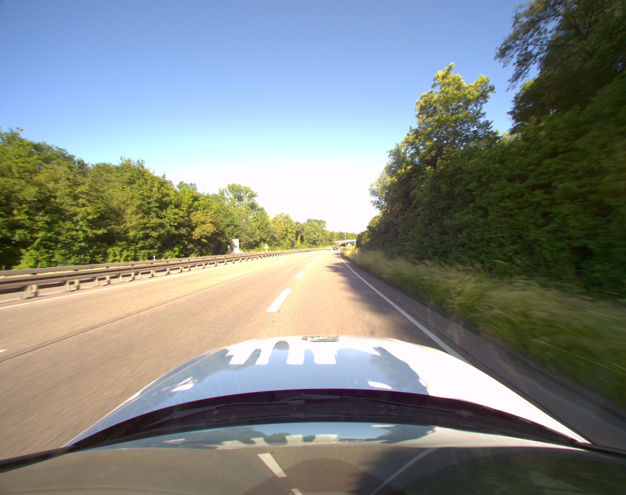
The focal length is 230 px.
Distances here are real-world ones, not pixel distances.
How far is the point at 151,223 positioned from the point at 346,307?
120ft

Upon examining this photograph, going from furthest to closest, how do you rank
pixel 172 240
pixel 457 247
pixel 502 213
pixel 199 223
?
pixel 199 223 > pixel 172 240 > pixel 457 247 > pixel 502 213

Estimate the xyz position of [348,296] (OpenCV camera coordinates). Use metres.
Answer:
(0.97, 1.56, 7.33)

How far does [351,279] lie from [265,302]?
5.56 m

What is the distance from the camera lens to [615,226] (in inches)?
205

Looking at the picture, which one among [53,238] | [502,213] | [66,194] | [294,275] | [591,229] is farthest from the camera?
[66,194]

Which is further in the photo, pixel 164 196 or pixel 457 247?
pixel 164 196

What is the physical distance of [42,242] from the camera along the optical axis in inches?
855

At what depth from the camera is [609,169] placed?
5277mm

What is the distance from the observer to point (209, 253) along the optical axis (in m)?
49.5

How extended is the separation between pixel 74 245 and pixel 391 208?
112 feet

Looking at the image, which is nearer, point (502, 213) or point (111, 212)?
point (502, 213)

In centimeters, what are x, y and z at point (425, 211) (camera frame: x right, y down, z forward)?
(713, -228, 1550)

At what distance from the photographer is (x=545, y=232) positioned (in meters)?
6.67

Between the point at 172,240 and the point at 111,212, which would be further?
the point at 172,240

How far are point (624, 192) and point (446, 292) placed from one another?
4871mm

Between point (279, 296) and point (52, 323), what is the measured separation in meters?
5.02

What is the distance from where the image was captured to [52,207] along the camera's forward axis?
23.9m

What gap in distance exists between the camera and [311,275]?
43.6 ft

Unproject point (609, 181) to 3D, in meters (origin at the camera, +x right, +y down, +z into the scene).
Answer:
(6.60, -1.44, 5.29)

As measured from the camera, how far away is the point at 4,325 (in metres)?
4.78

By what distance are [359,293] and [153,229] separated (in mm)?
36998

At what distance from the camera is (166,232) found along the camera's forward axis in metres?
35.6
